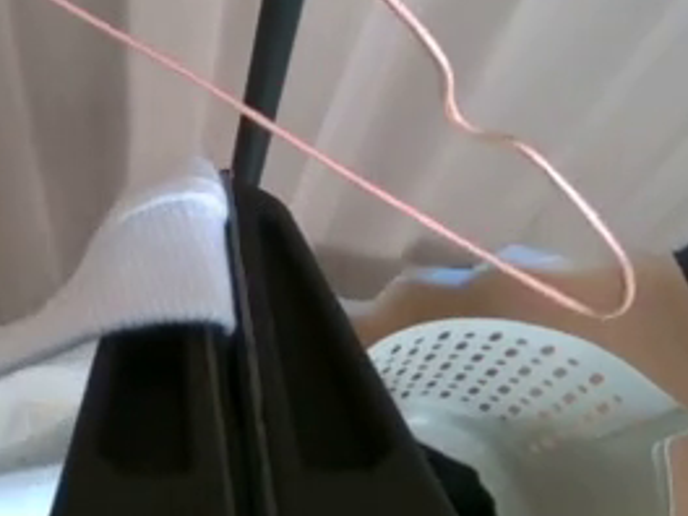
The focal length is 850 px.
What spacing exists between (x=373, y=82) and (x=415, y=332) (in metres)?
0.34

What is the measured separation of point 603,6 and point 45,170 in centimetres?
61.9

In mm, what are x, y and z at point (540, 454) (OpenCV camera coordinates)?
(269, 280, 1301)

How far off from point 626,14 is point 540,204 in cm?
41.2

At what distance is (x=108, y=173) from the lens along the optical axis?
945mm

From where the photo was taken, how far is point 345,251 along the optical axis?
4.336 ft

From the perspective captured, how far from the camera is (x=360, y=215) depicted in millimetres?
1227

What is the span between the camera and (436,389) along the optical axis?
4.159 feet

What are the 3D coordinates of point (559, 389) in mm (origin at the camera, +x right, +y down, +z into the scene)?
(276, 175, 1223)

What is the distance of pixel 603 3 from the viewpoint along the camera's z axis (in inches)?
37.23

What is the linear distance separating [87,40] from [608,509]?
0.90 metres

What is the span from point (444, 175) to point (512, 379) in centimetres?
29.6

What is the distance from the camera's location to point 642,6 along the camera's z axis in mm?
964

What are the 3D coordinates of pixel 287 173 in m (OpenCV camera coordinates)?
(-0.071, -0.104, 1.053)

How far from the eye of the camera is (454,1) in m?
0.87

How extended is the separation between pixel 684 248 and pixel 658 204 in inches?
10.02

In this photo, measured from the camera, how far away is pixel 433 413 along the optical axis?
1.31 m

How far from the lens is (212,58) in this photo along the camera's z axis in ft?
2.86
